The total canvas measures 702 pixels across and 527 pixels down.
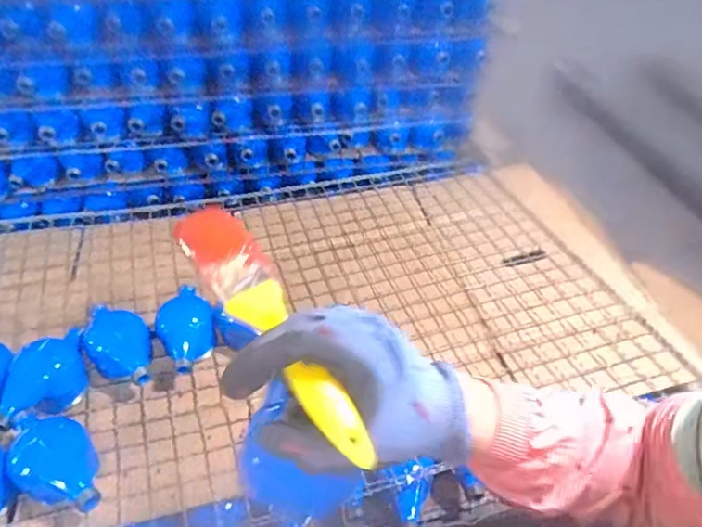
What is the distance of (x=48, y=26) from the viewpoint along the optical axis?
89.6 cm

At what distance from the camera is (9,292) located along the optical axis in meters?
0.881

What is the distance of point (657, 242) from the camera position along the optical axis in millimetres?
1168

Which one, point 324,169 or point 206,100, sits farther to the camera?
point 324,169

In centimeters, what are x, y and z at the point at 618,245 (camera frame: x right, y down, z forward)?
(61.5, -4.2, 117.2)

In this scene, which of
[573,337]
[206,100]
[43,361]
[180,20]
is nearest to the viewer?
[43,361]

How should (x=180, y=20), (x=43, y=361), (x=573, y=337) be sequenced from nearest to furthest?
(x=43, y=361) → (x=573, y=337) → (x=180, y=20)

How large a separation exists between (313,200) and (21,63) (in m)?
0.554

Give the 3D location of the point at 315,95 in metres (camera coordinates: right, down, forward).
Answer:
(-0.069, -0.333, 1.039)

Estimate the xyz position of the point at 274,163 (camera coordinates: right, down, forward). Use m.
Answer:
(-0.163, -0.212, 1.123)

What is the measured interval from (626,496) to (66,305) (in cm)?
84.5

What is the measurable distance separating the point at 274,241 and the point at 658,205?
884mm

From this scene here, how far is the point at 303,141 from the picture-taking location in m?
1.096

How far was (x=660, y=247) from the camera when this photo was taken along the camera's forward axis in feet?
3.828

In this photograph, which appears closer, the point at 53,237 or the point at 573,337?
the point at 573,337

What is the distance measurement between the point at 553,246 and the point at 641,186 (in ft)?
1.767

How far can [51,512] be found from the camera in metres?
0.625

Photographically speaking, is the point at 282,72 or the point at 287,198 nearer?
the point at 282,72

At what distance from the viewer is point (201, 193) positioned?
111.5cm

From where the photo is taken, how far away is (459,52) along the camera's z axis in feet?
3.340

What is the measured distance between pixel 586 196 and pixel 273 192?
713 mm

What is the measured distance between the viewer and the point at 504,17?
3.366 ft
